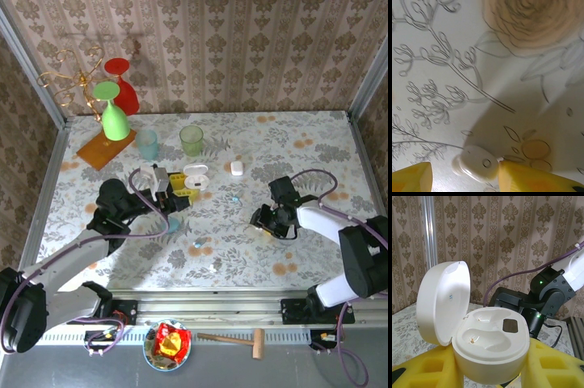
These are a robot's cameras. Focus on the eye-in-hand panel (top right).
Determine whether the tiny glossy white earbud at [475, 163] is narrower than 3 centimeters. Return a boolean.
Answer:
True
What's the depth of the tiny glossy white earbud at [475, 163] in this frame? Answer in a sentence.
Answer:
The tiny glossy white earbud at [475, 163] lies at roughly 0.086 meters from the camera.
